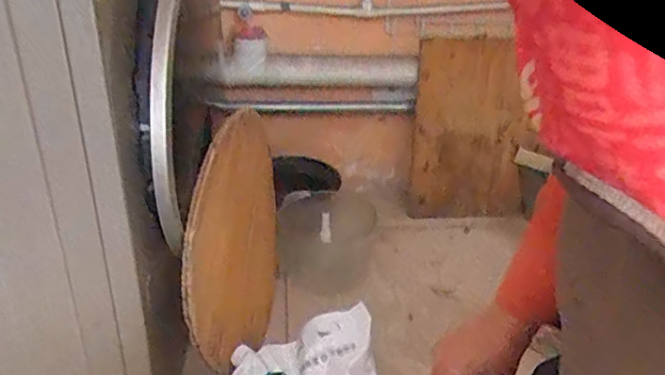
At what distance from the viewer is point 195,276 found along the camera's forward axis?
0.778m

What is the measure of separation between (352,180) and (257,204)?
44.8 centimetres

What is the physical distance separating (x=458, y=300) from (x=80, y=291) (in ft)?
2.479

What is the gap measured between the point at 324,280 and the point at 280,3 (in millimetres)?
644

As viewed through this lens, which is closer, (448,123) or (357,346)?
(357,346)

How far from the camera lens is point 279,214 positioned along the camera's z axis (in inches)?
48.99

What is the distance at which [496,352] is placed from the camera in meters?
0.560

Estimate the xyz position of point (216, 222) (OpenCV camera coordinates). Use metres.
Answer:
(-0.176, 0.053, 0.852)

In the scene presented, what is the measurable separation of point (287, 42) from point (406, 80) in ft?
1.000

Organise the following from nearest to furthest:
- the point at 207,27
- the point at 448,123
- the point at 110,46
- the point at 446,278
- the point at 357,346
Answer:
the point at 110,46 < the point at 357,346 < the point at 207,27 < the point at 446,278 < the point at 448,123

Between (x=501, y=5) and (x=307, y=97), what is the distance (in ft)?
1.747

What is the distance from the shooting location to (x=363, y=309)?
0.907 metres

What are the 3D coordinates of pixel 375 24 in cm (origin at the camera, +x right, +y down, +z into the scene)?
(10.5, -40.1, 138.1)

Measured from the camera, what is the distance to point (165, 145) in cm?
67.5

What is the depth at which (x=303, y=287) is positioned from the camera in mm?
1236

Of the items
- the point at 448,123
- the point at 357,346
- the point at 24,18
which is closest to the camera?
the point at 24,18

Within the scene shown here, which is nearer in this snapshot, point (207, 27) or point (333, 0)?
point (207, 27)

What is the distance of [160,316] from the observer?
0.767 m

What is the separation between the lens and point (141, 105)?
0.682 m

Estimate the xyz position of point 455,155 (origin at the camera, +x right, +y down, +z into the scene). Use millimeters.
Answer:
(313, -80, 1435)

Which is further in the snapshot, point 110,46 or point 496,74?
point 496,74

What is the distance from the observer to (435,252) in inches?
53.82

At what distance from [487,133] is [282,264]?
0.621 m
